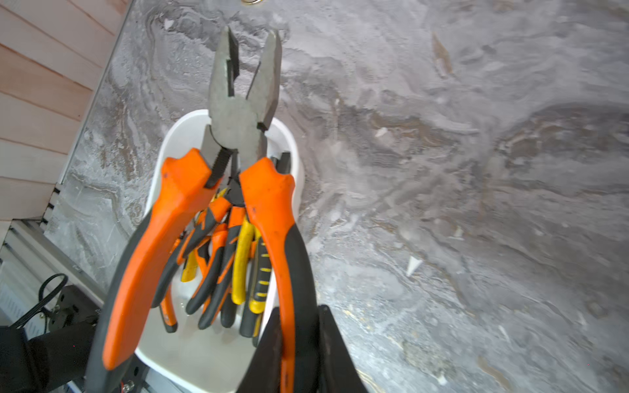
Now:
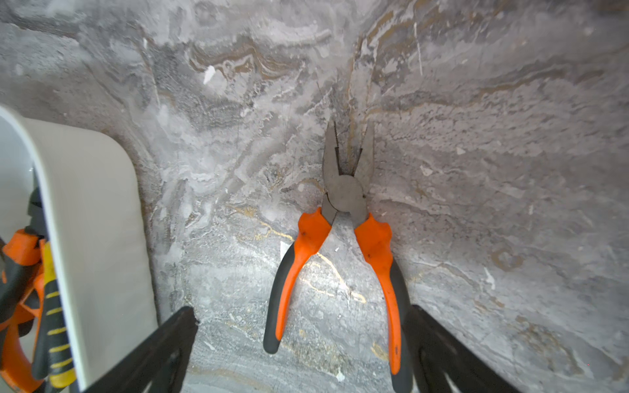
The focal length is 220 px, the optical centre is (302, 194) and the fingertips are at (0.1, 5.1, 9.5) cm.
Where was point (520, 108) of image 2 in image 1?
out of view
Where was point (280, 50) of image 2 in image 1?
[440, 132]
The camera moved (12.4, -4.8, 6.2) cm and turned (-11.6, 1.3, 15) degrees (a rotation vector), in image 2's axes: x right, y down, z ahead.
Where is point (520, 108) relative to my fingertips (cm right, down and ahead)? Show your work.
Same point in image 1: out of view, so can't triangulate
Estimated depth ≈ 11.4 cm
Right of the camera ≈ 11.3 cm
Down from the camera ≈ -4.1 cm
Offset = (right, down, depth) - fingertips = (11.3, -4.1, 11.4) - (0.1, 5.1, 9.5) = (11.2, -9.2, 1.9) cm
Would the fingertips close on that exact spot? no
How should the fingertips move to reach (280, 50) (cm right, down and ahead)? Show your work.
Same point in image 1: (440, 132)
Lens distortion: small
Corrected for the turn = (440, 132) rotated by (11.6, -1.3, -15) degrees = (418, 45)
Parallax in x = 418 - 280 = 138 px
Pixels from centre = 418 - 302 = 116 px
Depth = (focal length × move right - pixels from centre × move ahead) / parallax = (220 × 12.4 - 116 × 6.2) / 138 = (2728 - 719.2) / 138 = 2008.8 / 138 = 14.6 cm
Right of the camera ≈ -1.5 cm
Down from the camera ≈ -8.9 cm
Offset = (right, down, depth) - fingertips = (-1.5, -8.9, 14.6) - (0.1, 5.1, 9.5) = (-1.6, -14.0, 5.1) cm
Would the fingertips close on that exact spot? no
